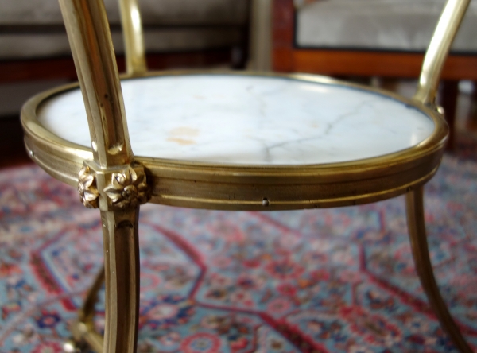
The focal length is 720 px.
**Question:** the rosette ornament located at (127, 188) how wide
Roughly is fine. Answer in a sentence.
**Answer:** I'd put it at 3 centimeters.

**Question:** What is the maximum extent of the circular brass band located at (257, 176)? Roughly is fine. Answer in a sentence.
**Answer:** I make the circular brass band located at (257, 176) about 31 centimeters.

**Question:** Please tell me the depth of the rosette ornament located at (127, 188) as seen from the camera. Roughly is fine. Answer in a sentence.
**Answer:** I'd say 55 centimeters.

